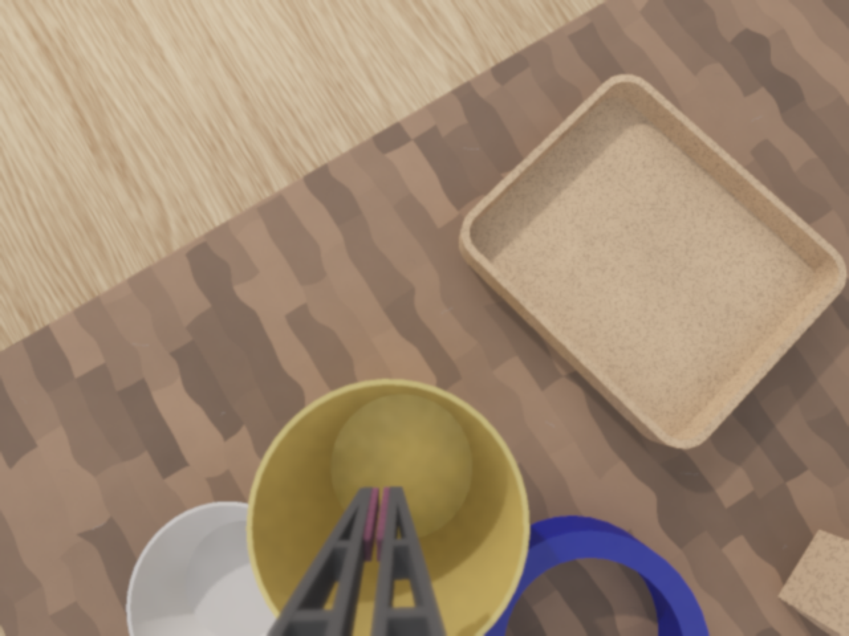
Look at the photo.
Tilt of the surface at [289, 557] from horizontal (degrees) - 87 deg
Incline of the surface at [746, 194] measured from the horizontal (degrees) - 90 deg
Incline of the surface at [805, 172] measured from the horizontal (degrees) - 0 deg
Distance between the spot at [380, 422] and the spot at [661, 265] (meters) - 0.160 metres
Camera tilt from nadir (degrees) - 8 deg
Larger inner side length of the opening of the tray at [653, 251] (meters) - 0.143 metres
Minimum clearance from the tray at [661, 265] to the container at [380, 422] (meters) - 0.057 metres
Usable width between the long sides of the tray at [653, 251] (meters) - 0.118 metres
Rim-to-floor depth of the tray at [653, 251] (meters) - 0.014 metres
